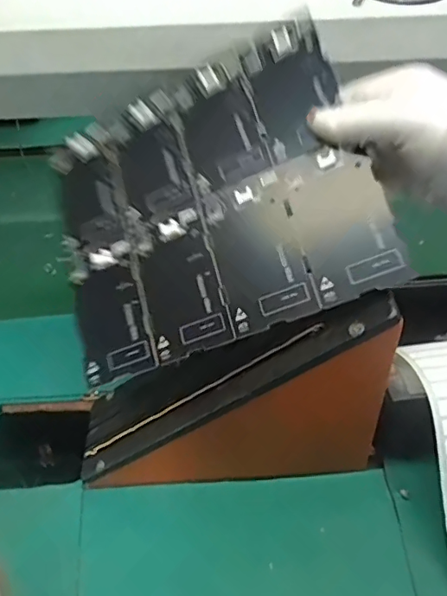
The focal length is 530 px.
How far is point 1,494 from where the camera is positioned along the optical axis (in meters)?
0.427

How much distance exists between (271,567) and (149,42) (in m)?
0.465

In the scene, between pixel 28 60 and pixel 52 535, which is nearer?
pixel 52 535

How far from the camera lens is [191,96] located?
0.393 m

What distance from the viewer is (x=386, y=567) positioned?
0.376 meters

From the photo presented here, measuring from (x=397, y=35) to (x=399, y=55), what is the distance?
0.086 ft

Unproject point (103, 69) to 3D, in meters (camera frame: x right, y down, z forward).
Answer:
(-0.122, -0.232, 0.526)

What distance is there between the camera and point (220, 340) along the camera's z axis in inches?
13.39

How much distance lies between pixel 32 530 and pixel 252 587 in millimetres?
171

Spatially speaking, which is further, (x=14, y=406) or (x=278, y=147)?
(x=14, y=406)

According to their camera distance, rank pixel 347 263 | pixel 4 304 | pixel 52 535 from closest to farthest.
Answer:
1. pixel 347 263
2. pixel 52 535
3. pixel 4 304

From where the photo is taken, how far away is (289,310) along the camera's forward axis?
1.072ft

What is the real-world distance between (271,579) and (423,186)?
0.936 ft

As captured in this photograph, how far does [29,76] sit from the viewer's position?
0.521m

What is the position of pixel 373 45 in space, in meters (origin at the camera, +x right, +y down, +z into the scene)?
(0.149, -0.252, 0.523)

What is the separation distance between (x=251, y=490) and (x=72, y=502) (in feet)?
0.467

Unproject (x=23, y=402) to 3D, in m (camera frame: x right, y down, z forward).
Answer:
(-0.191, 0.100, 0.500)

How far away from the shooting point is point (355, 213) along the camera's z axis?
1.056 feet

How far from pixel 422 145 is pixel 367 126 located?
0.033 metres

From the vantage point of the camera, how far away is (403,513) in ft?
1.316

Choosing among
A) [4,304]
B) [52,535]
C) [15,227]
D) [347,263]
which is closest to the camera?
[347,263]

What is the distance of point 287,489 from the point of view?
42.3 cm

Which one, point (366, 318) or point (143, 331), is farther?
point (143, 331)
